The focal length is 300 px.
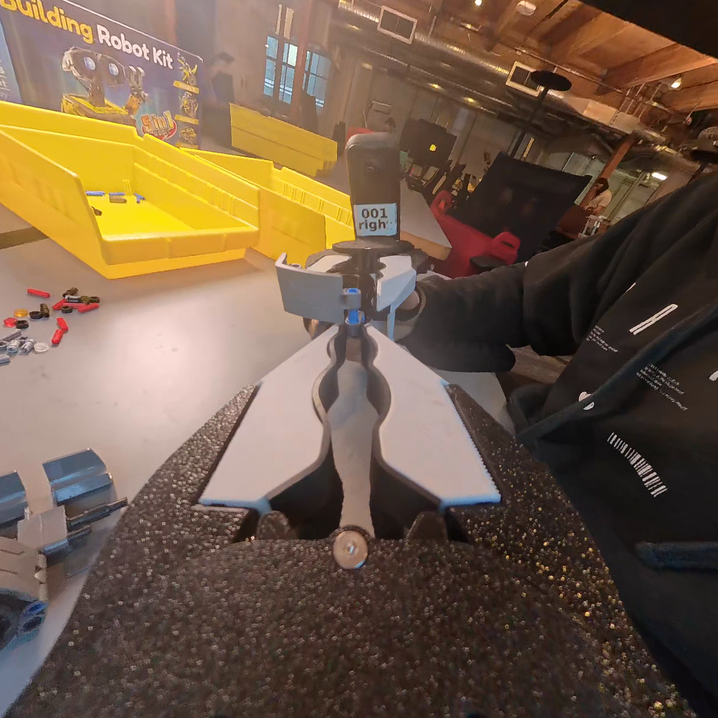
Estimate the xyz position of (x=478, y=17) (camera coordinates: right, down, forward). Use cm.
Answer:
(173.2, -494.7, 436.7)

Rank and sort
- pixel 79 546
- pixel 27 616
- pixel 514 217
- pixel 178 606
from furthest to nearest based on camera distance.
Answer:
1. pixel 514 217
2. pixel 79 546
3. pixel 27 616
4. pixel 178 606

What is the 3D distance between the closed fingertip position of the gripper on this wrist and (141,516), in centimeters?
11.2

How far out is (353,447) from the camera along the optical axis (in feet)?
0.817

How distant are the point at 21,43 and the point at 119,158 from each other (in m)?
0.135

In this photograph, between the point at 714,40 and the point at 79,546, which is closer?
the point at 79,546

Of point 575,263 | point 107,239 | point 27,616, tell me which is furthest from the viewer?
point 575,263

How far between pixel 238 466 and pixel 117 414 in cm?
19.8

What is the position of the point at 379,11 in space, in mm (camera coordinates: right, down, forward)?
(289, -5013, 4349)

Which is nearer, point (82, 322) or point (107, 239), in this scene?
point (82, 322)

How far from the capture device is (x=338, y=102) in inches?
184.37

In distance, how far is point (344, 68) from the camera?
4570 mm

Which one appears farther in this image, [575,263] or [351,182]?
[575,263]

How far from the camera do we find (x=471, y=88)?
15.776 feet

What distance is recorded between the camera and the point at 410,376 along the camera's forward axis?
101 mm

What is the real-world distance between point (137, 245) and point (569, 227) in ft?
13.217

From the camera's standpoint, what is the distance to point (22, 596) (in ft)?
0.372

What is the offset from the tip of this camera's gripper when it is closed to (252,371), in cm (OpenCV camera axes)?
(-10.0, 2.7, 12.9)

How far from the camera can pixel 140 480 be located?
0.182m

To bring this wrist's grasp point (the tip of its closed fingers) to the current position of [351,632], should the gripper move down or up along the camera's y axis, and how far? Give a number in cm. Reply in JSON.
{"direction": "down", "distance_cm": 5.3}

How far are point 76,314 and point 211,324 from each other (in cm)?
11.0

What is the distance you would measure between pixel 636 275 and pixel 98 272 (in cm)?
55.1

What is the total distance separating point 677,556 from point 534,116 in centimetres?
493.0

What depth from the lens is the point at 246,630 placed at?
1.70 inches

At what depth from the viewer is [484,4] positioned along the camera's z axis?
4182 millimetres

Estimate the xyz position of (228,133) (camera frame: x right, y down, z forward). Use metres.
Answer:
(-0.386, -0.669, 0.893)

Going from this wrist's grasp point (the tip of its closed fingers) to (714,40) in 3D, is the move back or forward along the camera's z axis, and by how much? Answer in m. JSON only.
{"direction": "forward", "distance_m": 2.582}
